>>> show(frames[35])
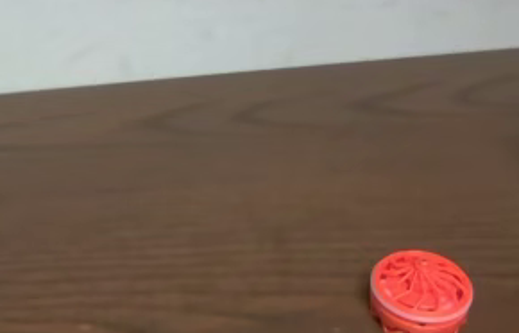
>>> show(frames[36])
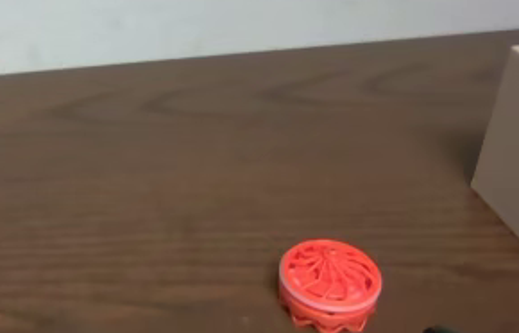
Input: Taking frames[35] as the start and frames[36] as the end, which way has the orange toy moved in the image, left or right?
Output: Left.
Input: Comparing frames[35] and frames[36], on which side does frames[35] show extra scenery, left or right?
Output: Left.
